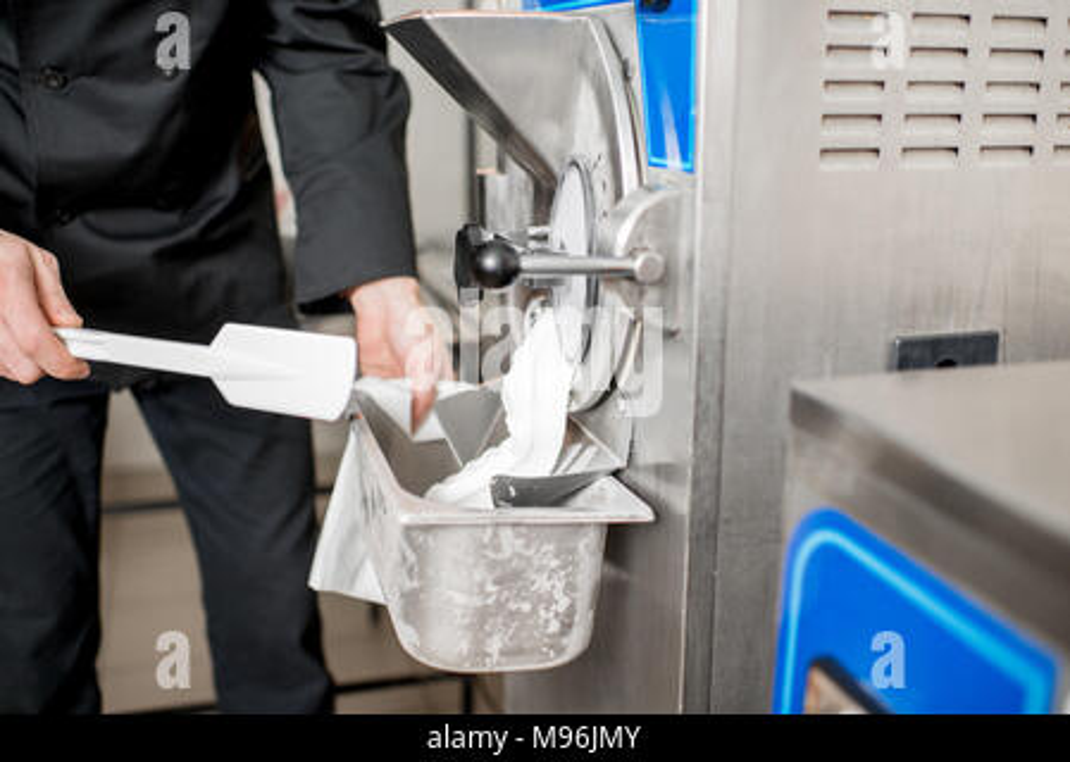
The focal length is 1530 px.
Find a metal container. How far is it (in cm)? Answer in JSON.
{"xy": [480, 558], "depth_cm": 98.1}
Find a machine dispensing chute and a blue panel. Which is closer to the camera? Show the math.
Machine dispensing chute: at (561, 170), depth: about 111.9 cm
Blue panel: at (901, 606), depth: about 78.7 cm
Depths: 78.7 < 111.9
Answer: blue panel
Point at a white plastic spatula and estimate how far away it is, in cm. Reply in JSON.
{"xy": [244, 365], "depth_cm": 111.9}
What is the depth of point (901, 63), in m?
0.949
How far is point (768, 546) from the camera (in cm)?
98.4
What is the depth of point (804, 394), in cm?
82.4
